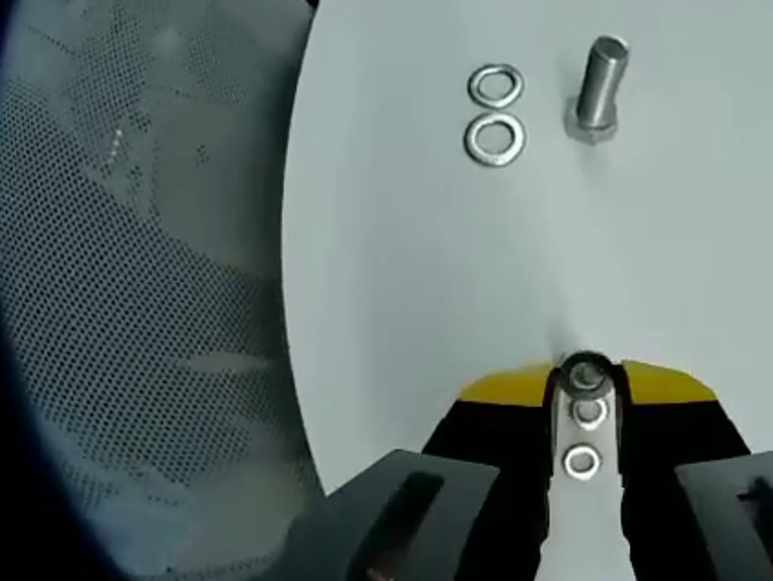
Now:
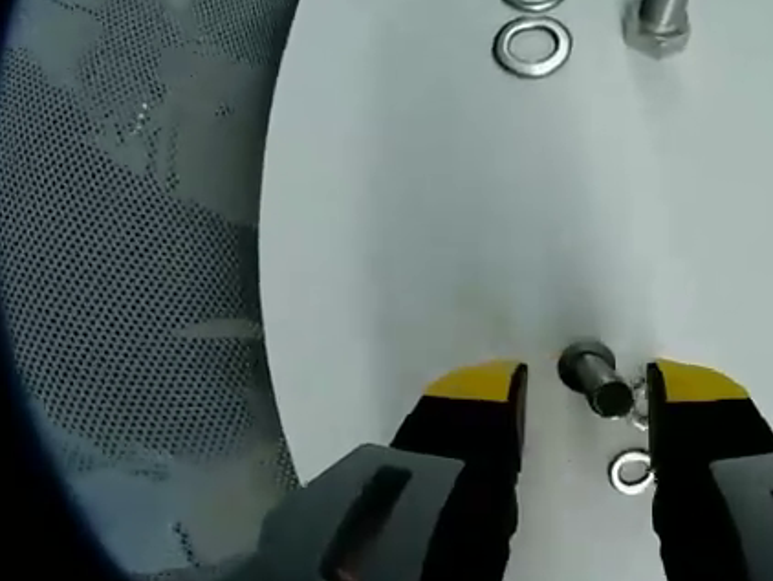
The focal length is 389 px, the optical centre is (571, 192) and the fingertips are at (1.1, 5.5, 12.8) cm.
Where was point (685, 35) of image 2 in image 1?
[614, 127]
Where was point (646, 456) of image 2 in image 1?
[593, 451]
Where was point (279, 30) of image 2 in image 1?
[277, 104]
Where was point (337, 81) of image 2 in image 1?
[339, 166]
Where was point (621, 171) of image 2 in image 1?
[565, 239]
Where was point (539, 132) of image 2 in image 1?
[501, 211]
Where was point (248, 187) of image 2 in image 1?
[248, 239]
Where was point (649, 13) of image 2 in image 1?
[584, 112]
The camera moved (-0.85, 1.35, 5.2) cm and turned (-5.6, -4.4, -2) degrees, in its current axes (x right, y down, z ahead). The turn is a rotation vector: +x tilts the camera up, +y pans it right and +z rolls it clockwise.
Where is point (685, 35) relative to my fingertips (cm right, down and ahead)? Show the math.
In image 1: (614, 127)
Lens distortion: too large to triangulate
Estimated depth ~ 16.3 cm
Right of the camera ~ 5.3 cm
Down from the camera ~ -7.2 cm
From the fingertips = (right, down, depth) - fingertips = (5.3, -7.2, 16.3) - (1.1, 5.5, 12.8) = (4.2, -12.7, 3.5) cm
Would closing now pinch that exact spot? no
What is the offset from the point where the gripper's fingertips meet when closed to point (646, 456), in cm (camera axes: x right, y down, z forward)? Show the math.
In image 1: (593, 451)
Lens distortion: too large to triangulate
Estimated depth ~ 11.6 cm
Right of the camera ~ 2.7 cm
Down from the camera ~ 9.7 cm
From the fingertips = (right, down, depth) - fingertips = (2.7, 9.7, 11.6) - (1.1, 5.5, 12.8) = (1.6, 4.2, -1.2) cm
Would closing now pinch that exact spot? no
